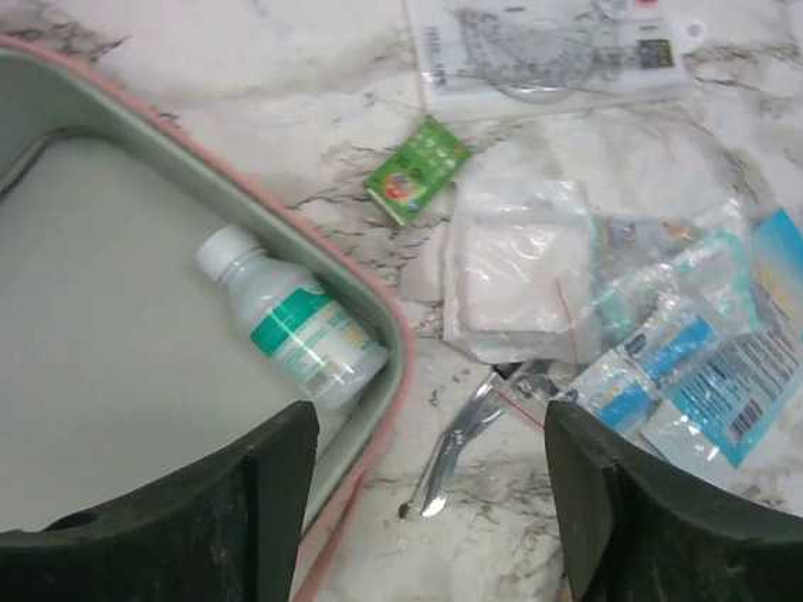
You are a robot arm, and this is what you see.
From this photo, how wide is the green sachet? 3.1 centimetres
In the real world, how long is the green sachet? 5.7 centimetres
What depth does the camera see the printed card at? 34.3 centimetres
